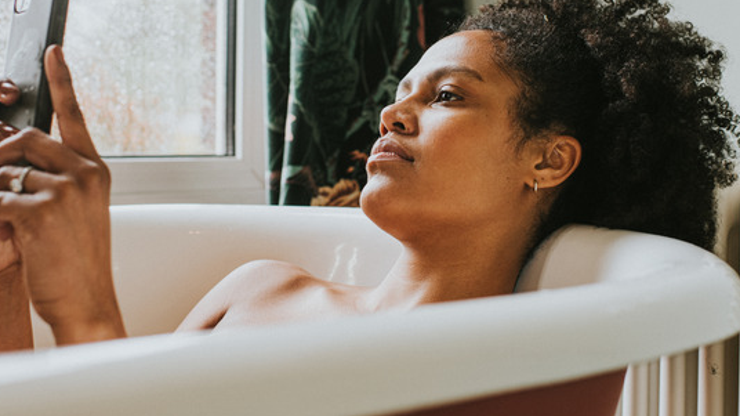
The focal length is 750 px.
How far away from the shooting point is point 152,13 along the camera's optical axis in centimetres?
172

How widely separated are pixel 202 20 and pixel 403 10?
1.63 feet

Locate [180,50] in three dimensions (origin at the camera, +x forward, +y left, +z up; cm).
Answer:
(177, 45, 37)

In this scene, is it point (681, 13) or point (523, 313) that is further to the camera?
point (681, 13)

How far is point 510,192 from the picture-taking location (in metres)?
0.95

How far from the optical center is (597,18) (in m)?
1.02

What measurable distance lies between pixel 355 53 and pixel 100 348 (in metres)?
1.34

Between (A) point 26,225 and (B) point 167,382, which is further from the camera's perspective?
(A) point 26,225

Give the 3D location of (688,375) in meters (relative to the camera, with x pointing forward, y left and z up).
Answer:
(1.11, -0.47, -0.24)

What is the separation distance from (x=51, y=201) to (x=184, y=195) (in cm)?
107

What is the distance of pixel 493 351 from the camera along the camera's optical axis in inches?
16.1

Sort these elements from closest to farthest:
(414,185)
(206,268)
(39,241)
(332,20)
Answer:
(39,241) → (414,185) → (206,268) → (332,20)

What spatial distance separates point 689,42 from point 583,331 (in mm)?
703

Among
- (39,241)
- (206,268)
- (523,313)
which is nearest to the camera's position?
(523,313)

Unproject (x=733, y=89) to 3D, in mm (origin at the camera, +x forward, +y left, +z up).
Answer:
(1235, -600, 196)

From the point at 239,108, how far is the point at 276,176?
31cm

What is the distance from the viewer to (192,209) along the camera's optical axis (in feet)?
4.12

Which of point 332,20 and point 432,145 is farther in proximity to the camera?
point 332,20

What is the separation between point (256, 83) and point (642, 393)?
110 cm

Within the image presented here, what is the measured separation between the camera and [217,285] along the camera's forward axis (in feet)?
3.72

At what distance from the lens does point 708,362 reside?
3.49ft

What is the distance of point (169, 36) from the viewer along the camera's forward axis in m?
1.75

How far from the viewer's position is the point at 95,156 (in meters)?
0.66
